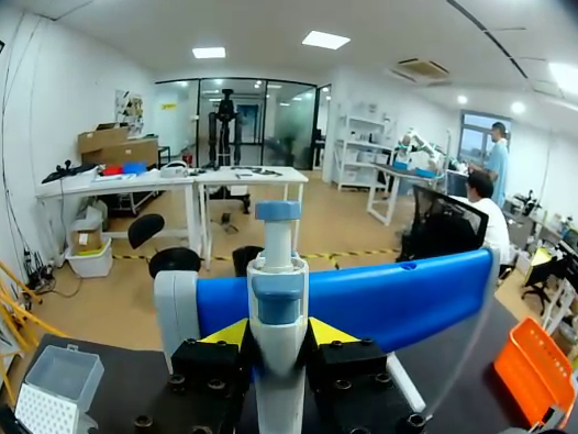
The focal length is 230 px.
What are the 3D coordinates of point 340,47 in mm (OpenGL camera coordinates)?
(855, 2752, -2985)

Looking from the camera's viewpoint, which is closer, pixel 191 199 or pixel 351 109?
pixel 191 199

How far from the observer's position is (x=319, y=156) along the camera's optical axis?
591.5cm

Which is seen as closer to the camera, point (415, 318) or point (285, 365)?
point (285, 365)

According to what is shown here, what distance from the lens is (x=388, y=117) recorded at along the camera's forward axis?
4266mm

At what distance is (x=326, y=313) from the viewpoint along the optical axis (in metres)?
0.12

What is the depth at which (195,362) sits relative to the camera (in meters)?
0.07

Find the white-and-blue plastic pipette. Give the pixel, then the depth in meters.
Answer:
(278, 321), 0.086 meters

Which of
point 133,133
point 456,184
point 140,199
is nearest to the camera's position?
point 456,184

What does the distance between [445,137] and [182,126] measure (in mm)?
6494

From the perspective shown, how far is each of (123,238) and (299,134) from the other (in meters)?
4.76

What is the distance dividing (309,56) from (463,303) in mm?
4851

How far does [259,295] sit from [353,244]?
7.964ft

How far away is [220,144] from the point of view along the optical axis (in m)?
2.78

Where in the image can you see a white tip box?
(55, 398)

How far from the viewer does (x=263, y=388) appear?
0.09 m

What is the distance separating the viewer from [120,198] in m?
2.38

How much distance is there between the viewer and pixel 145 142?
2565 mm

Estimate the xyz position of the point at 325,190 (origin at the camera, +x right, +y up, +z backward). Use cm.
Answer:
(68.2, 49.0, -427.5)
